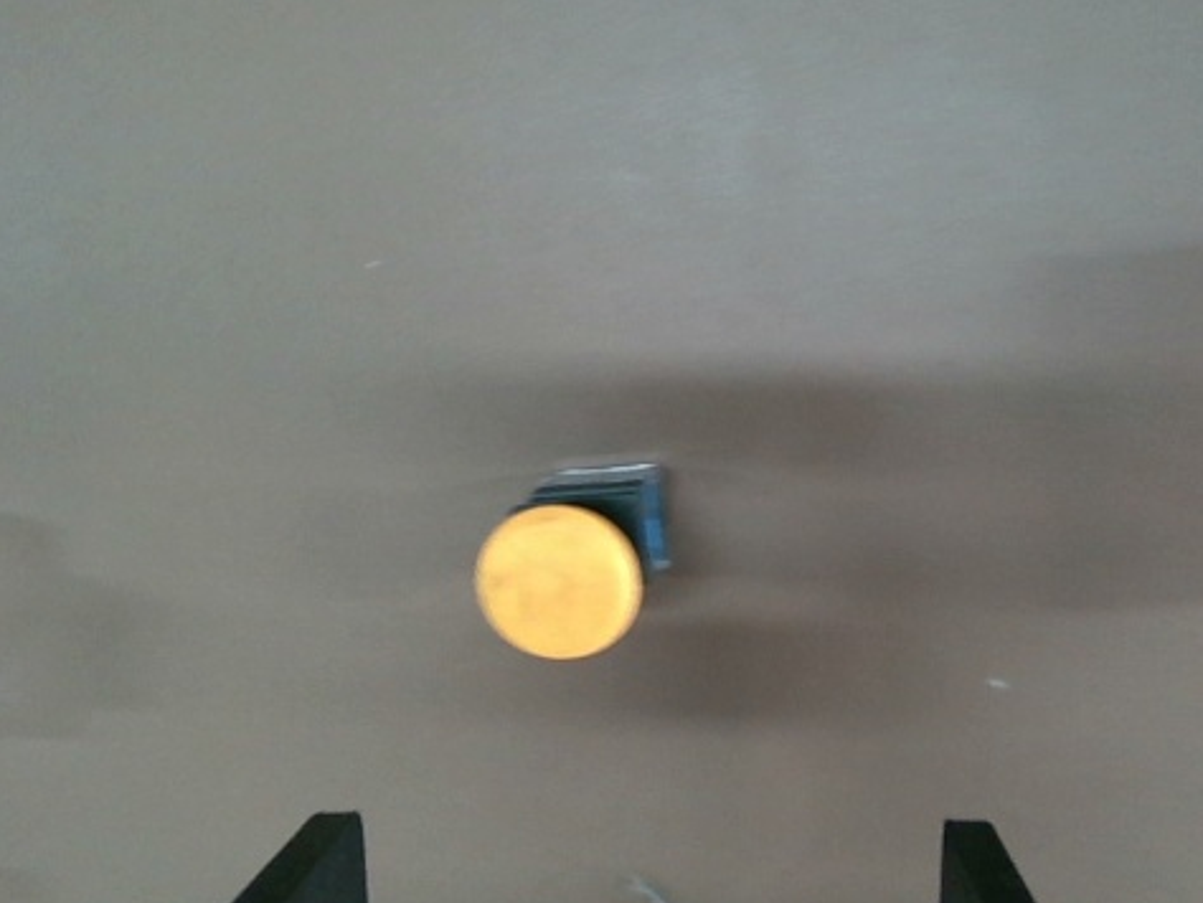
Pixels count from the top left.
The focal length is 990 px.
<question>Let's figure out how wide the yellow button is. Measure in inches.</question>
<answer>1.6 in.</answer>
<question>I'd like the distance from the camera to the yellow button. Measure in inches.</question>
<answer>9.4 in.</answer>
